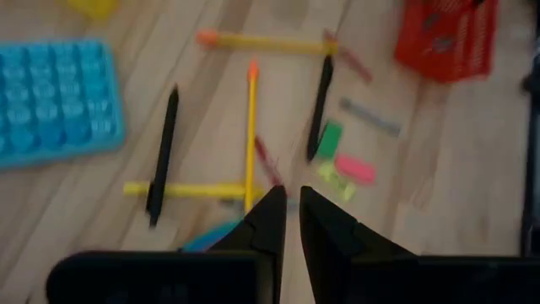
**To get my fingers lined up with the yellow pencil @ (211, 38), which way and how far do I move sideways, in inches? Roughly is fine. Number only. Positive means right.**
-3

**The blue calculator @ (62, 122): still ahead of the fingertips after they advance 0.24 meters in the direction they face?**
Nope

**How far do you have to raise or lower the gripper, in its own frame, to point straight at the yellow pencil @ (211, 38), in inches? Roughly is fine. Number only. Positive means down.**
-3

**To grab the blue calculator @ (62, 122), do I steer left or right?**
left

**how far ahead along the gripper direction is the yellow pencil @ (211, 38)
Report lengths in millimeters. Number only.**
236

